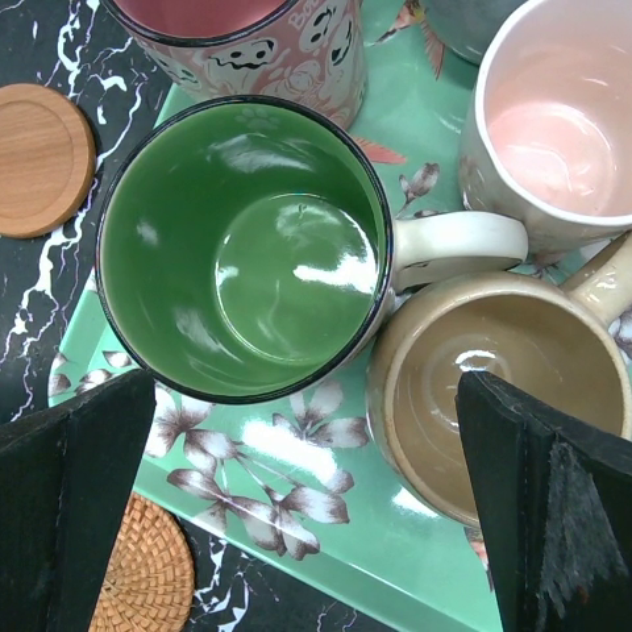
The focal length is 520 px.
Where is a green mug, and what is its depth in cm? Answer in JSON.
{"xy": [257, 257], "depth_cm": 27.0}
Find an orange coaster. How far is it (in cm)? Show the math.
Location: (23, 152)
Edge pixels: (23, 84), (23, 237)
Apparent size = 237 - 84 = 153 px
Real size: about 8.9 cm
Distance = focal length * real size / apparent size = 520 * 8.9 / 153 = 30.2 cm
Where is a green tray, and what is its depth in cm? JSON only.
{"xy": [286, 477], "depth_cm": 27.7}
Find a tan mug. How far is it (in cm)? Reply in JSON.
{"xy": [526, 329], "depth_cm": 21.8}
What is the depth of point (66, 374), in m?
0.284
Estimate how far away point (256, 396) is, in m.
0.168
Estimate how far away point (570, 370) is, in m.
0.205
